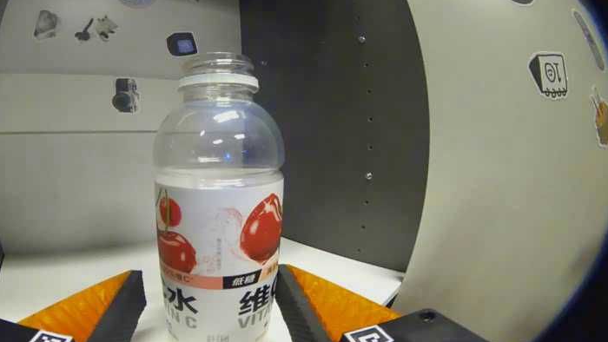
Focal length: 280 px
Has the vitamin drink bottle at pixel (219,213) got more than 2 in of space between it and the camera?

yes

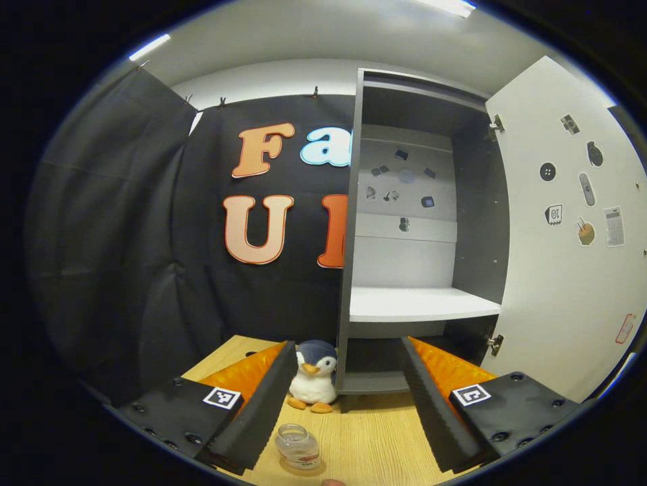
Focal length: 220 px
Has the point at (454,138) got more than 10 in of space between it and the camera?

yes

